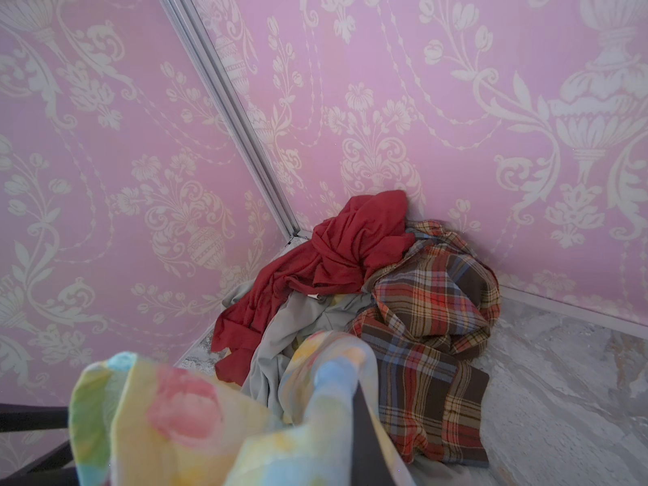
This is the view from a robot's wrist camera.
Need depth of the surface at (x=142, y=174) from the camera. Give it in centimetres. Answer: 52.0 centimetres
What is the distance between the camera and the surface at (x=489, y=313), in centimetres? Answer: 36.4 centimetres
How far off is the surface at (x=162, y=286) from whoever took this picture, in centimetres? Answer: 58.8 centimetres
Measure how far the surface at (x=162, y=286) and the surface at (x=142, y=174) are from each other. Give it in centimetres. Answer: 21.2 centimetres
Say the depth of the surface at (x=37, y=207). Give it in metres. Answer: 0.433 metres
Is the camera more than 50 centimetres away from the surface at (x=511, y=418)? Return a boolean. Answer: false
